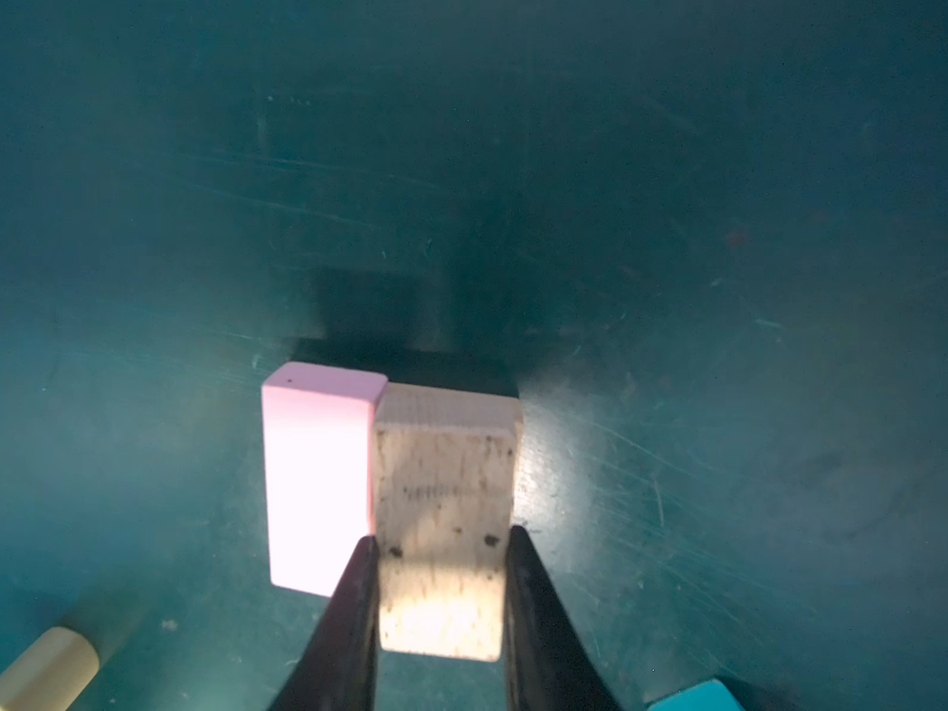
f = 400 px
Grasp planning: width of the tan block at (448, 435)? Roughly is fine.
3 cm.
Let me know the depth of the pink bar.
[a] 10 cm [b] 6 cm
[a] 10 cm
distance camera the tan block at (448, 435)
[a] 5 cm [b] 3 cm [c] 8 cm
[c] 8 cm
